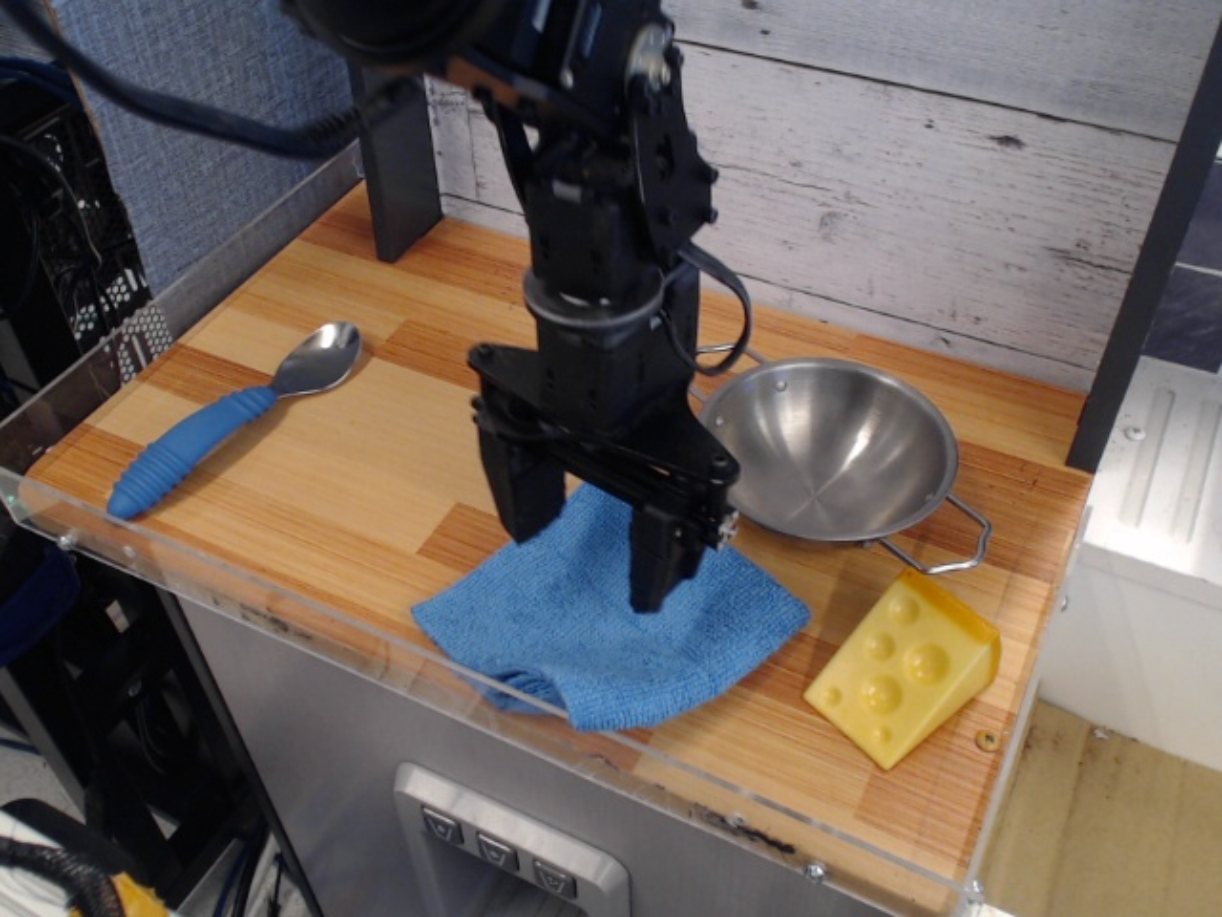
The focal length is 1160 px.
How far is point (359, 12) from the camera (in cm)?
21.1
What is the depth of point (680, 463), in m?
0.34
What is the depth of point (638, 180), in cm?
29.0
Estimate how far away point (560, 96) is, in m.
0.25
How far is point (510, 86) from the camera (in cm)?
24.7
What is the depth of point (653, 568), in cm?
35.7
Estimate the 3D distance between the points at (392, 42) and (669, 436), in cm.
16.0
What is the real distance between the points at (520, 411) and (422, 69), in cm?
17.2
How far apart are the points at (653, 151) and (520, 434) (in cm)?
12.0
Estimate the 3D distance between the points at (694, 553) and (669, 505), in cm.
4.1
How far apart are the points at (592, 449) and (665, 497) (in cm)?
3.5
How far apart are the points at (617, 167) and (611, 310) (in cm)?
3.8
